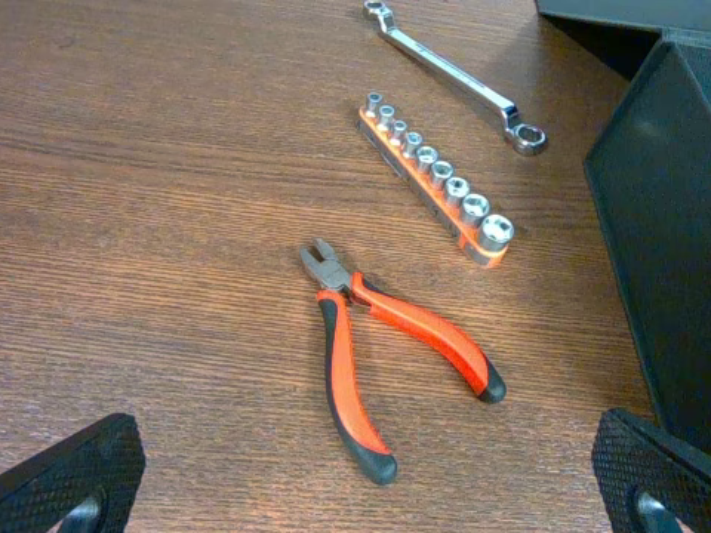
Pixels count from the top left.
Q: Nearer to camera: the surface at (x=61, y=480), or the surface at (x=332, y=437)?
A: The surface at (x=61, y=480).
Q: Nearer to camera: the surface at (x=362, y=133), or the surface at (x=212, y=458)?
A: The surface at (x=212, y=458).
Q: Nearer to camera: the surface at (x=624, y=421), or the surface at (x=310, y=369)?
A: The surface at (x=624, y=421).
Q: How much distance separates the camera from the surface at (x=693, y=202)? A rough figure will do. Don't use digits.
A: Nineteen centimetres.
